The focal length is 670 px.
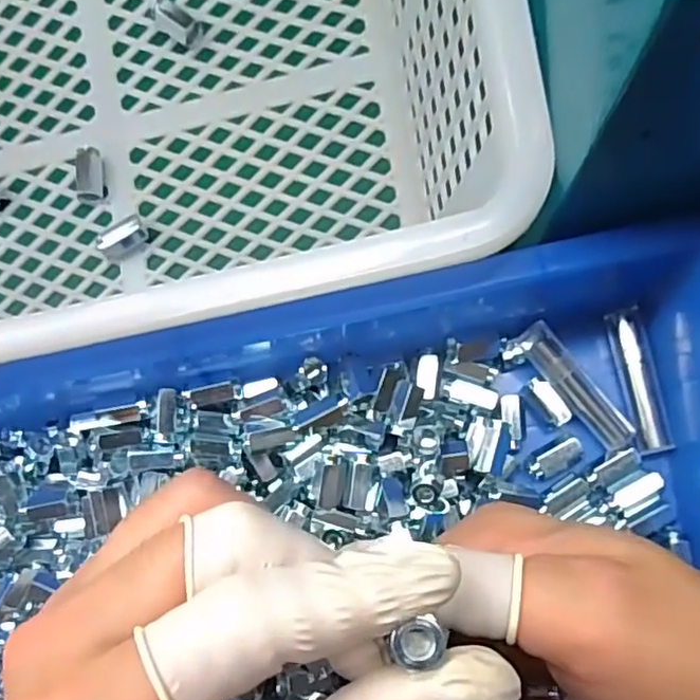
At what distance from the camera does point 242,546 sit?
121 millimetres

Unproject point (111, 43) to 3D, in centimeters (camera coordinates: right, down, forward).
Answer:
(-11.0, -13.3, 33.2)

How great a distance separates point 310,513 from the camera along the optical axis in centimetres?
24.5

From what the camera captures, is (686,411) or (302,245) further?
(686,411)

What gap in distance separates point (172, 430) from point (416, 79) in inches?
7.07

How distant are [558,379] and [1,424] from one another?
0.226 meters

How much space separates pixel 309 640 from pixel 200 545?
28mm

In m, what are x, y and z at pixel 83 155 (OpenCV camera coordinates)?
(-0.119, -0.081, 0.312)

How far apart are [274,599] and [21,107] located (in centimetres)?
30.1

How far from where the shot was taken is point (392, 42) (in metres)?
0.319

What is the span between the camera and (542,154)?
0.217 metres

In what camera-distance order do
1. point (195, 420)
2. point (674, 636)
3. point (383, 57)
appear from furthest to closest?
point (383, 57) > point (195, 420) > point (674, 636)

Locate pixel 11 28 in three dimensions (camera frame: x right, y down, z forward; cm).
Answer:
(-15.9, -14.4, 33.9)

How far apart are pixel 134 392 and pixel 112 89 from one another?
0.151m

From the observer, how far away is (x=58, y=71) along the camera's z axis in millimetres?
331

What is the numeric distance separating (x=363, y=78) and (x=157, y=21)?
3.79 inches

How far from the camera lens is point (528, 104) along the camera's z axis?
21.9 cm

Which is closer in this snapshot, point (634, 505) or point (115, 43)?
point (634, 505)

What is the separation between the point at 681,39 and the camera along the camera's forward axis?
23.6 cm

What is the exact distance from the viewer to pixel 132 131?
32.2 cm

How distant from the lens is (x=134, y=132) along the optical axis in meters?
0.322

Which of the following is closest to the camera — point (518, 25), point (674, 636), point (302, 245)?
point (674, 636)

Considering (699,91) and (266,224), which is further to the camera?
(699,91)
